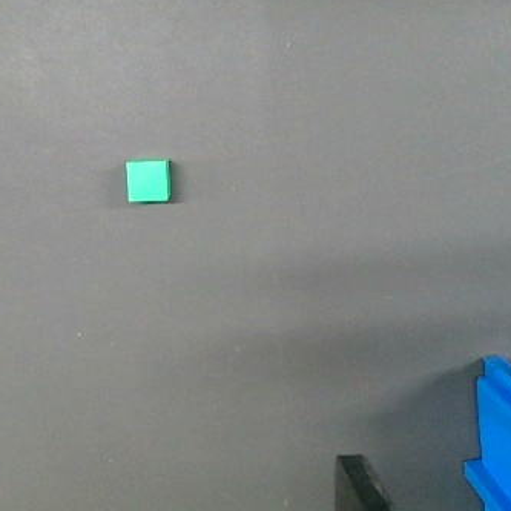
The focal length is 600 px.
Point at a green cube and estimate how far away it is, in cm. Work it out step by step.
Location: (151, 187)
Opposite edges: (128, 181), (169, 181)
Size in the image = 169 − 128 = 41 px
Actual size ≈ 3.7 cm
Distance from the camera = focal length × actual size / size in the image = 600 × 3.7 / 41 = 54.1 cm
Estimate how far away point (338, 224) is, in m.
0.564
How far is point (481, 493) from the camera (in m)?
0.584
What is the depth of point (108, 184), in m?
0.560
